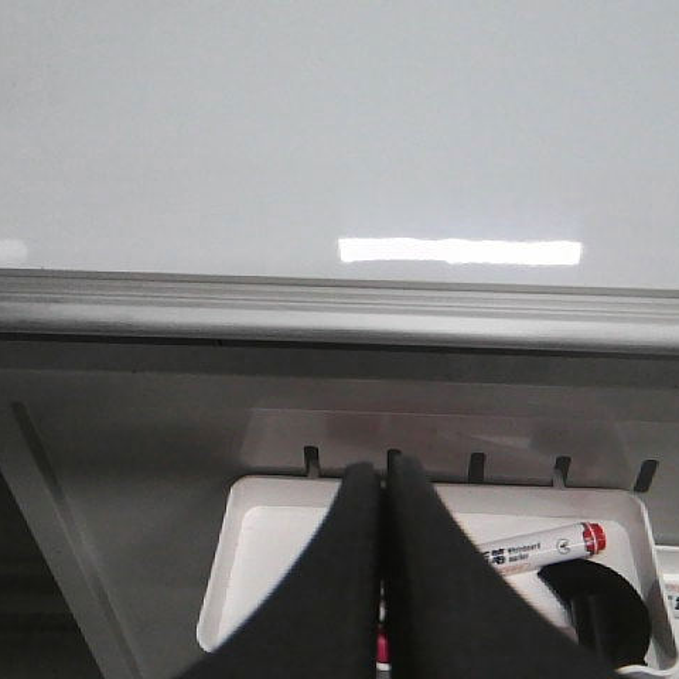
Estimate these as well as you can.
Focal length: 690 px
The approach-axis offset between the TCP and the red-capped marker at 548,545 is 17.0 cm.
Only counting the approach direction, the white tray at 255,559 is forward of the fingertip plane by 17.0 cm.
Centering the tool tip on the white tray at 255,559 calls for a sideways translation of 6.0 cm to the left.
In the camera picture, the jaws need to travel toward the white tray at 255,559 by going down.
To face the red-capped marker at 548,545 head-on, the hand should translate 7.8 cm to the right and 14.1 cm down.
